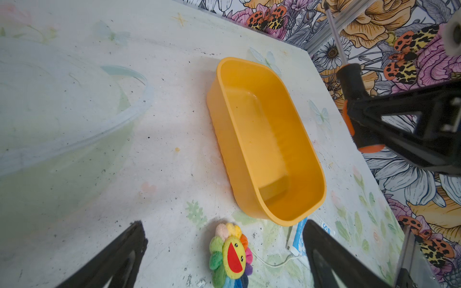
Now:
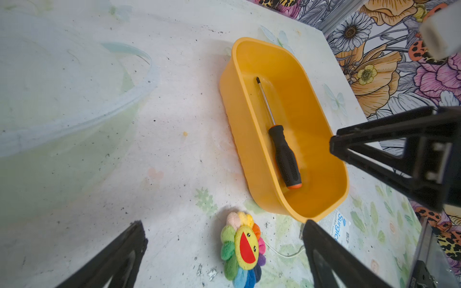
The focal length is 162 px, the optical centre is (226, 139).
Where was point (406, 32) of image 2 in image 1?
[380, 55]
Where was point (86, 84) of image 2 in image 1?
[86, 104]
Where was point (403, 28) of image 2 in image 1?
[377, 51]
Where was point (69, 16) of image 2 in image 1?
[72, 43]
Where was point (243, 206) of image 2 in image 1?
[232, 217]
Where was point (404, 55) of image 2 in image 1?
[380, 74]
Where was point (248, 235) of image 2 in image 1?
[236, 245]
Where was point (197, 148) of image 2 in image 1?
[189, 162]
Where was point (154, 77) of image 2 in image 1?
[149, 96]
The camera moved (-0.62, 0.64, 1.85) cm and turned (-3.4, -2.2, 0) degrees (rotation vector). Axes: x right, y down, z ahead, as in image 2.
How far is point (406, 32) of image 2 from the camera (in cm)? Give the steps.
Same point in image 1: (380, 55)
Lens distortion: small, but non-square pixels can throw off triangulation
Depth by eye ≈ 52.5 cm
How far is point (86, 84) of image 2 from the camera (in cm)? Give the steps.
Same point in image 1: (86, 104)
Lens distortion: small
With the camera's turn undone = (86, 104) rotated by (3.4, 2.2, 0) degrees = (95, 95)
Disparity in y = 95 − 84 = 11 px
Pixels from centre = 95 − 139 = -44 px
Depth = (focal length × move down − pixels from centre × move ahead) ÷ disparity = (162 × 0.64 − (-44) × 1.85) ÷ 11 = (103.68 − (-81.4)) ÷ 11 = 185.08 ÷ 11 = 16.8 cm
